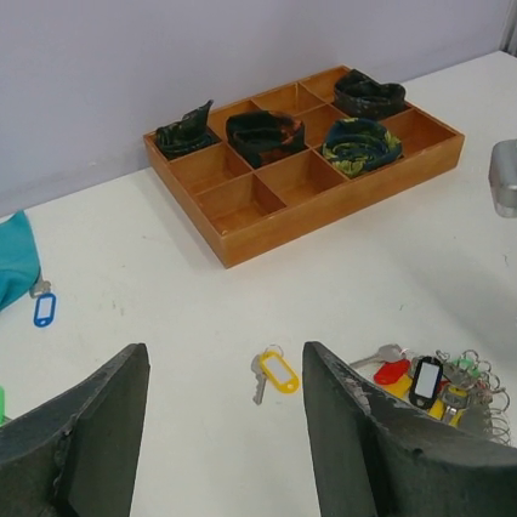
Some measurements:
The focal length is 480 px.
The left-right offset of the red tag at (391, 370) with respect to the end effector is 151 mm right.
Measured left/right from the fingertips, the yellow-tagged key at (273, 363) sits 44 mm right.
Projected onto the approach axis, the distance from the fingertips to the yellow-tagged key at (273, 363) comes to 154 mm.
